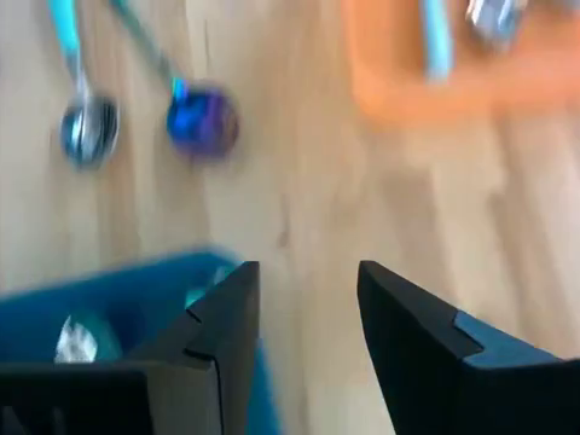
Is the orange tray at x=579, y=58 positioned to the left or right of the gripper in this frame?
Right.
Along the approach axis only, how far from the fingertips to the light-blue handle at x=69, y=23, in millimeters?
196 mm.
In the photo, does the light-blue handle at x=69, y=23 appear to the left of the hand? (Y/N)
Y.
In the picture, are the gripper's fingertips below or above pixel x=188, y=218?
Below.
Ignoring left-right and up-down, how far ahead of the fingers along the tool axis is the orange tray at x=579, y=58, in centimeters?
16.1 cm.
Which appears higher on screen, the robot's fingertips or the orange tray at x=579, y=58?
The orange tray at x=579, y=58.
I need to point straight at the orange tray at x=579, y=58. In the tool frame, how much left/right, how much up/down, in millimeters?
Right by 172 mm; up by 62 mm.
